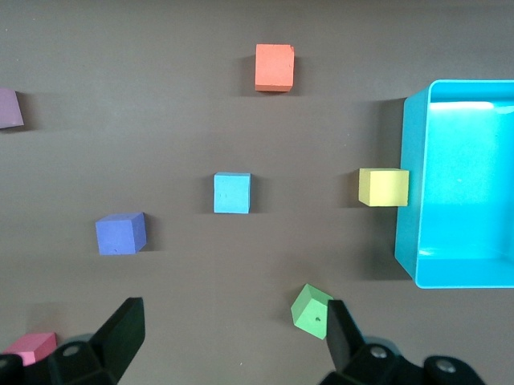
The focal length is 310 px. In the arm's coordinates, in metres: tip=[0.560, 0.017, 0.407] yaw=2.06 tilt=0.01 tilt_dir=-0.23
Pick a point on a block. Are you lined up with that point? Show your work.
Block: pixel (274, 58)
Going straight down, the gripper lands at: (253, 197)
Offset right in the image: about 0.037 m
Offset up in the image: about 0.227 m
Image right, in the arm's axes = (cos(yaw), sin(yaw)) = (cos(2.06), sin(2.06)) = (-0.470, 0.883)
Image up, in the arm's axes = (-sin(yaw), cos(yaw)) = (-0.883, -0.470)
Move = offset right * image right + offset up * image up = 0.037 * (-0.470, 0.883) + 0.227 * (-0.883, -0.470) = (-0.218, -0.074) m
Target = tip + move = (0.560, 0.017) + (-0.218, -0.074) = (0.342, -0.057) m
Length of the move = sqrt((-0.218)^2 + (-0.074)^2) = 0.230 m
Lined up (within 0.02 m)? 0.230 >= 0.02, so no
